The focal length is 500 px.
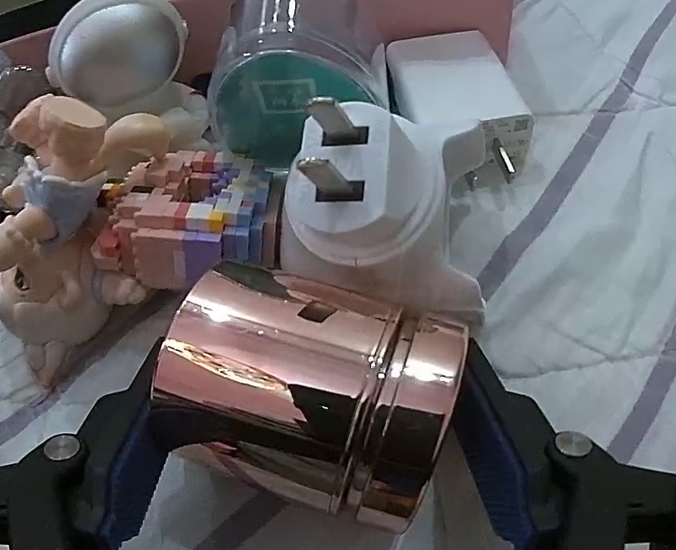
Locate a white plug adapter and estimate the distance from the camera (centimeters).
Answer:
[364, 185], 9.9 centimeters

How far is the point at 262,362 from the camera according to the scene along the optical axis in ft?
0.287

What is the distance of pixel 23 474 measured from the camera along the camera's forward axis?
0.216 ft

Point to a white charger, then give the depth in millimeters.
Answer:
(461, 87), 153 millimeters

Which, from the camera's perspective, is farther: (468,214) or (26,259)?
(468,214)

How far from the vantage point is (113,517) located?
6.6cm

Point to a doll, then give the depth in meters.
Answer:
(54,185), 0.107 meters

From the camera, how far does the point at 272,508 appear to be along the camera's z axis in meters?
0.110

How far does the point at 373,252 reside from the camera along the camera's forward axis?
0.102 metres

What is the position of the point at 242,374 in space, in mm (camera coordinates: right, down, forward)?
(-17, 18, 87)

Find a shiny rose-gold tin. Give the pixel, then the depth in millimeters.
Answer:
(307, 382), 85 millimeters

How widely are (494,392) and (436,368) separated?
1.6cm

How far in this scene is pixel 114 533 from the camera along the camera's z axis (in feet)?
0.215

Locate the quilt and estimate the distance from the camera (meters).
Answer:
(649, 185), 0.147 meters

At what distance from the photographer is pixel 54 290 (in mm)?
121

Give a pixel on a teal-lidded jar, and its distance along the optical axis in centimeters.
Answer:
(290, 63), 11.0 centimeters

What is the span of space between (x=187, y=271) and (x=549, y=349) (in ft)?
0.314

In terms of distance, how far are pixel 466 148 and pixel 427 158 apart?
0.113 feet

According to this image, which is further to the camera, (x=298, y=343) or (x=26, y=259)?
(x=26, y=259)

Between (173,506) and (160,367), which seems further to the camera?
(173,506)

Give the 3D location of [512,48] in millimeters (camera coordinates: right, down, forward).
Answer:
(76, -95, 191)

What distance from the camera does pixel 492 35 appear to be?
0.170 metres
